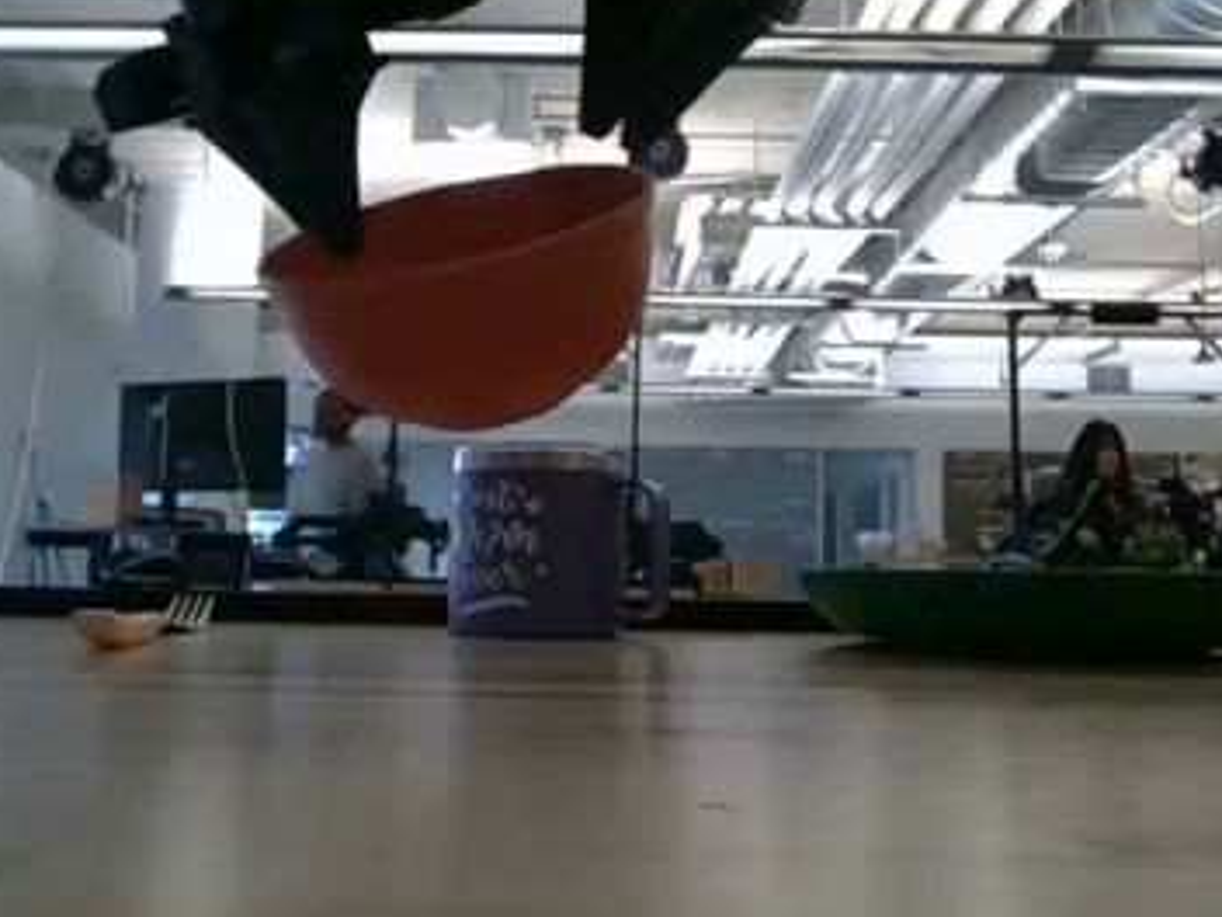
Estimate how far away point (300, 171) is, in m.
0.439
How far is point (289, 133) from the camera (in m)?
0.430
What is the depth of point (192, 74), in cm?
45.0
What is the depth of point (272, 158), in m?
0.440
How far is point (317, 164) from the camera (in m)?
0.446
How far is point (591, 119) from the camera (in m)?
0.437
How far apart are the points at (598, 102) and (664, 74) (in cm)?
5.3
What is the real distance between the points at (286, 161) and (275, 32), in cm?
4.7
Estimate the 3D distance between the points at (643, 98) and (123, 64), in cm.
21.7
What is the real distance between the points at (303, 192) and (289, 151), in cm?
1.9
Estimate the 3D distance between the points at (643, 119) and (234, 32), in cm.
17.0
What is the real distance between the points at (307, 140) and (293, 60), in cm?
3.3
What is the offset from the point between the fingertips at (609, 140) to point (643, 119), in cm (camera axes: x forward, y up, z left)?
1.3, 1.3, -1.5
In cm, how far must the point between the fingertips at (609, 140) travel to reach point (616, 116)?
2.9
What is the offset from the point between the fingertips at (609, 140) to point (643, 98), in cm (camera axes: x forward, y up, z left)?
1.3, 2.1, -1.5
